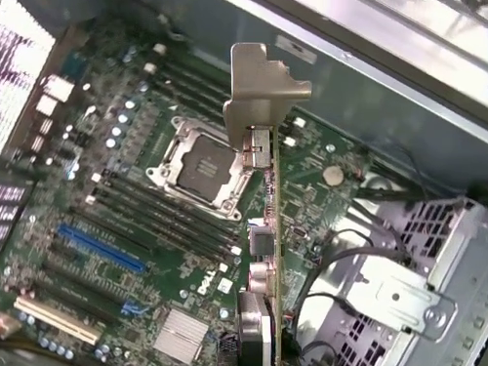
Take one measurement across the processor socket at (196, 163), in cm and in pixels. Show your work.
Actual size ≈ 8.3 cm
Edge pixels: (167, 150), (245, 186)
Size in pixels = √((245 − 167)² + (186 − 150)²) = 86 px
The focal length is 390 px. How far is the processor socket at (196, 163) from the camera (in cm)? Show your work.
Distance from the camera = focal length × actual size / size in pixels = 390 × 8.3 / 86 = 37.6 cm
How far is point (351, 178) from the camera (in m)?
0.383
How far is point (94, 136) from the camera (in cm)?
37.2
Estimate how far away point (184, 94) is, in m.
0.372
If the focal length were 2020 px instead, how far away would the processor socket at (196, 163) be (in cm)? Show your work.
Distance from the camera = focal length × actual size / size in pixels = 2020 × 8.3 / 86 = 195.0 cm
